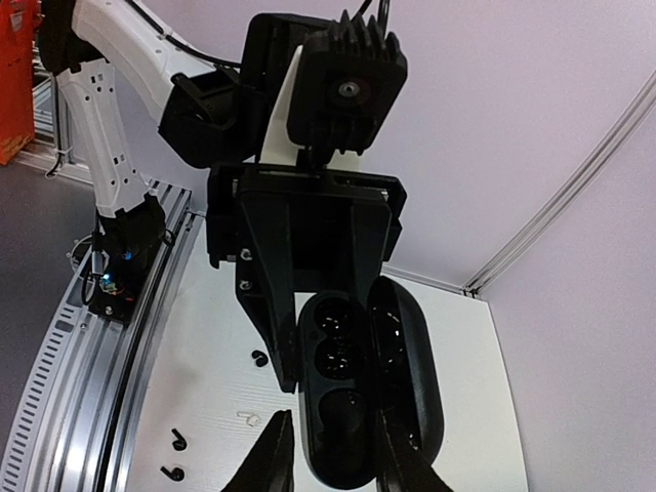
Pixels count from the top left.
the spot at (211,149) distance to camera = 23.8 cm
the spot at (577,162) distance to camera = 59.6 cm
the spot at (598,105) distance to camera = 49.6 cm
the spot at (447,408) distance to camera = 56.9 cm
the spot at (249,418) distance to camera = 43.2 cm
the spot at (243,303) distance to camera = 16.6 cm
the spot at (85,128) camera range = 32.4 cm
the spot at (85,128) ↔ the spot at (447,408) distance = 70.7 cm
